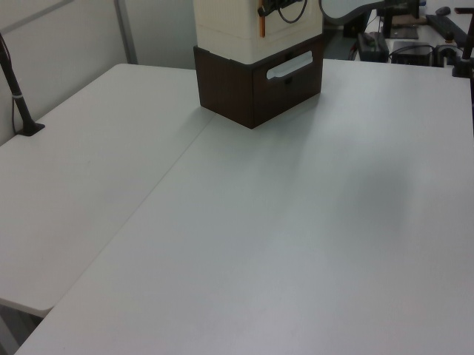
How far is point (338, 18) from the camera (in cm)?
99.0
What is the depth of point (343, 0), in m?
0.96
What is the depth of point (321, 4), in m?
1.00
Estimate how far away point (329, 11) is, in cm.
98.8
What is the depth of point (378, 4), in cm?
93.9
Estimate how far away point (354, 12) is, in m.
0.97
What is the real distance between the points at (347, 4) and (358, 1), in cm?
2.2
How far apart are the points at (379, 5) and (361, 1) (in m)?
0.04
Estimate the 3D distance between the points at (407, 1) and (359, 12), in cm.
9.9
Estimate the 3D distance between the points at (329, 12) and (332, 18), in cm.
1.6
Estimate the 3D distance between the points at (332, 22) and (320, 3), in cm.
5.1
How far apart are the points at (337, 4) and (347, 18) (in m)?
0.04
